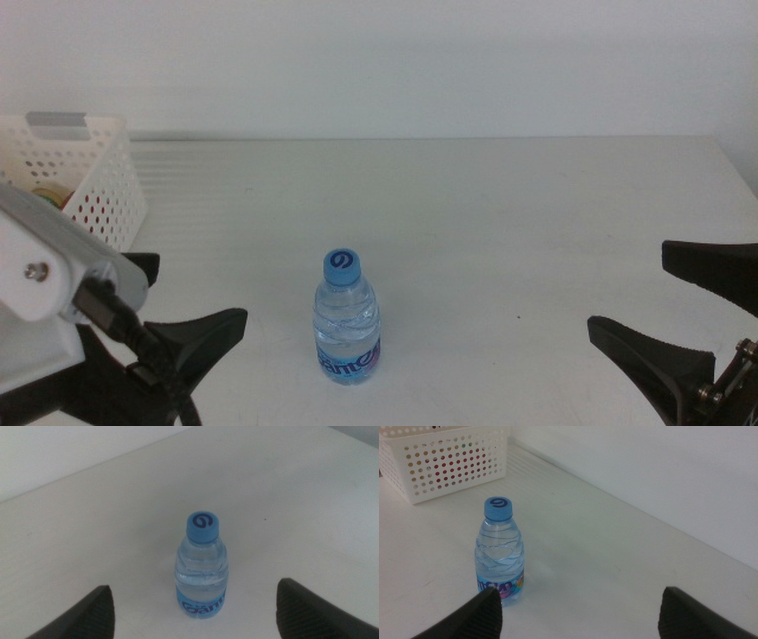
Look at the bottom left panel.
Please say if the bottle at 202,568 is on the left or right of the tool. For the bottle at 202,568, it's right.
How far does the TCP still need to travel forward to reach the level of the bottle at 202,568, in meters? Estimated 0.158 meters.
